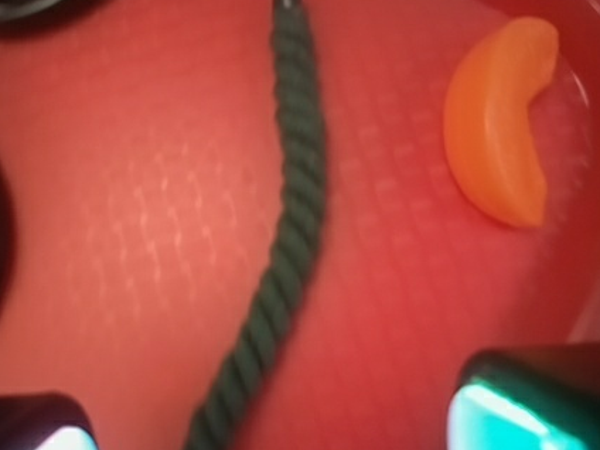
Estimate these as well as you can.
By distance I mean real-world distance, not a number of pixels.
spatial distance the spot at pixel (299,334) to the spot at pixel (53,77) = 0.111 m
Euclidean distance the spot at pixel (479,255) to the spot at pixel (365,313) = 0.036 m
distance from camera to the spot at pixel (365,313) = 0.131 m
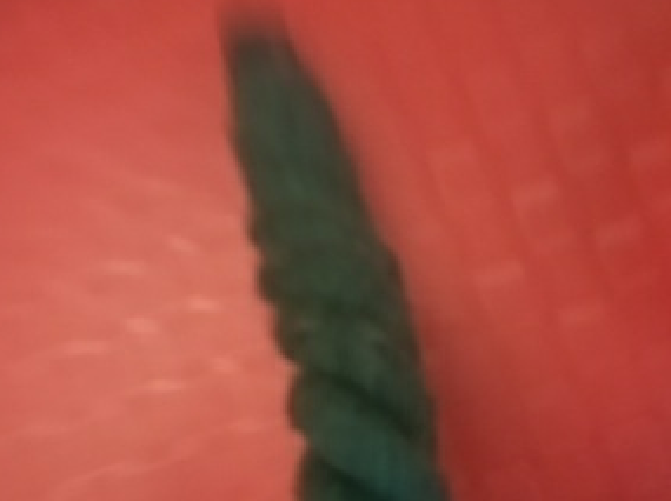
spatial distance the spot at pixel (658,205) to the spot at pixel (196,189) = 0.060 m
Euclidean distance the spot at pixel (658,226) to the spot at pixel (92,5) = 0.082 m
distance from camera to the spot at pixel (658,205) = 0.100 m
